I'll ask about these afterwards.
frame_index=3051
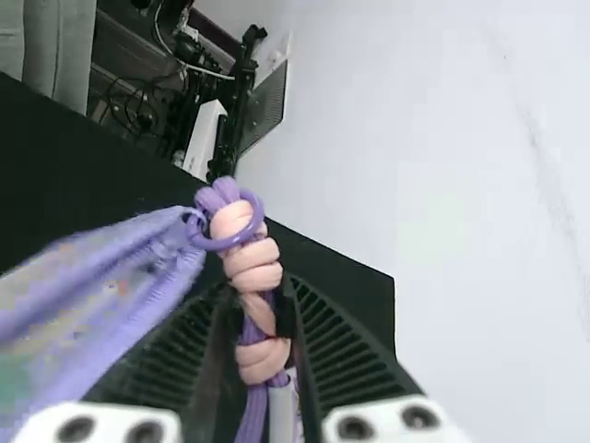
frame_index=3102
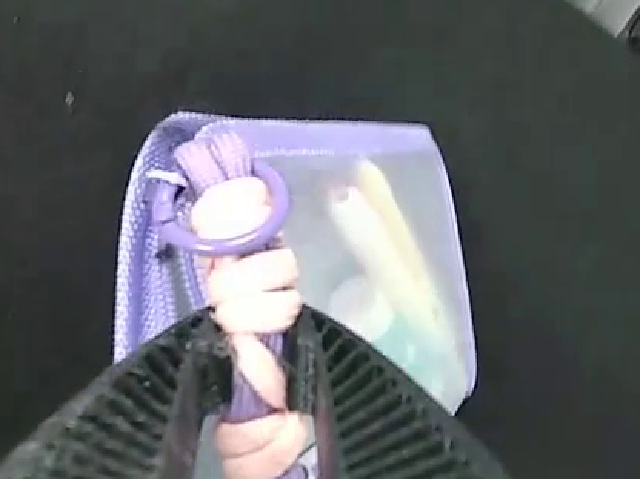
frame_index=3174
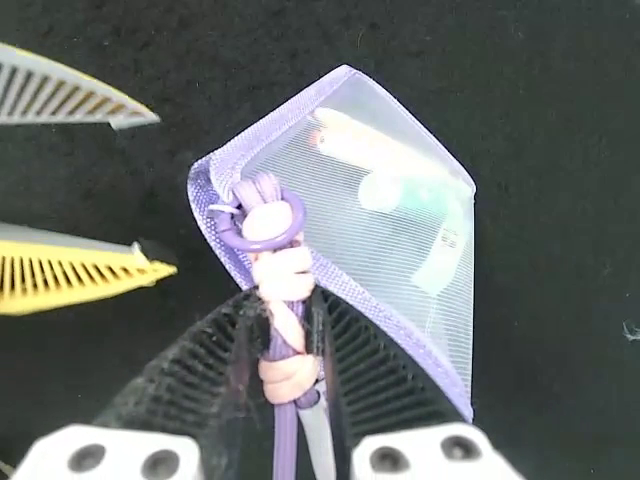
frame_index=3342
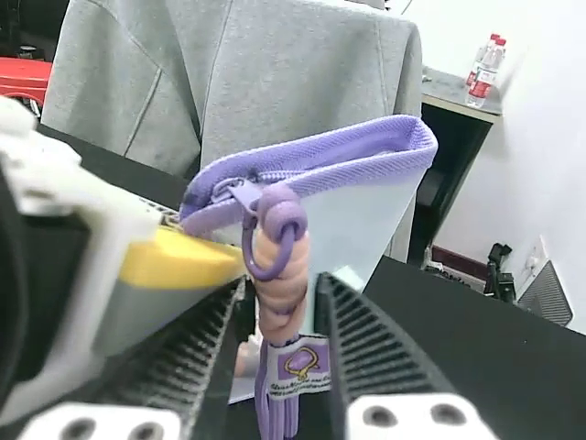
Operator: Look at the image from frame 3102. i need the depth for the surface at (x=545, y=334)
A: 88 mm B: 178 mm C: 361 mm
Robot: C
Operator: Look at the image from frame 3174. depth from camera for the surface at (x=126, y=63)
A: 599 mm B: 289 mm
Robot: B
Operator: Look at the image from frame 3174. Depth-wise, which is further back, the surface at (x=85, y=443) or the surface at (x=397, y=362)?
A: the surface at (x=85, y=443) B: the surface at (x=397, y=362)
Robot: B
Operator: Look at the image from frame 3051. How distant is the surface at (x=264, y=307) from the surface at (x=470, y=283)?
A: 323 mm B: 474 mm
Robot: B
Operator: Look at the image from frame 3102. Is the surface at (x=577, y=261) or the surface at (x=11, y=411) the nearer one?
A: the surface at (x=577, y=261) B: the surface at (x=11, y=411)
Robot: B
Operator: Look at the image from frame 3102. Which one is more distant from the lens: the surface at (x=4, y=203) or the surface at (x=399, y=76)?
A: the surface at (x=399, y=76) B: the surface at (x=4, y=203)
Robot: A
